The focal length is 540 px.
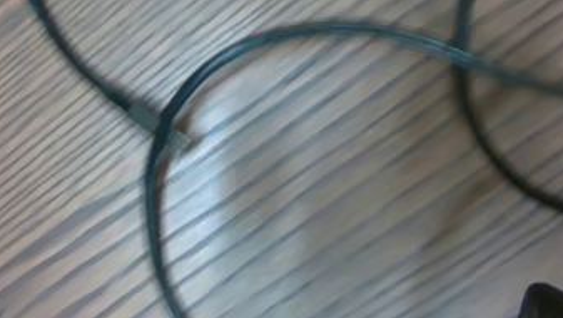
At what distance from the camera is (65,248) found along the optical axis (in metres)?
0.231

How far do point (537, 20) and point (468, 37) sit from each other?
2.5 cm

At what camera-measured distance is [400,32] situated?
0.206m

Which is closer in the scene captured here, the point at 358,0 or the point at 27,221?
the point at 358,0

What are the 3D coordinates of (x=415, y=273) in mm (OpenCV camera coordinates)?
(51, 44, 217)

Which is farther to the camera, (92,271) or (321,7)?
(92,271)

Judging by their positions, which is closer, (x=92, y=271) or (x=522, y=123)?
(x=522, y=123)

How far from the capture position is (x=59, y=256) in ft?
0.759

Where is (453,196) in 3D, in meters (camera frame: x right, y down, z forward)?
(0.065, 0.014, 0.211)

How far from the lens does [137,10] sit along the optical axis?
0.705 feet

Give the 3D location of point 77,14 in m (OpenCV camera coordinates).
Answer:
(-0.085, -0.060, 0.217)

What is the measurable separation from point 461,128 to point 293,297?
0.306ft

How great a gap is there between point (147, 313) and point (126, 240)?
0.105 ft

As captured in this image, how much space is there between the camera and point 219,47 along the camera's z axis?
213 mm

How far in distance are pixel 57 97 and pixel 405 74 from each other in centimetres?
14.2

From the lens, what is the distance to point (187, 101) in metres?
0.217

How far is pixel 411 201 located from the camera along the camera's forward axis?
0.700 ft

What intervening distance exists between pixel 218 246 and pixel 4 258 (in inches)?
3.76

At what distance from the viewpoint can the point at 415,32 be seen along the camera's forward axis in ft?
0.673

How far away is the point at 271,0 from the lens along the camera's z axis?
209 mm

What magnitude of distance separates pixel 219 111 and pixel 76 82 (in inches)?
2.46
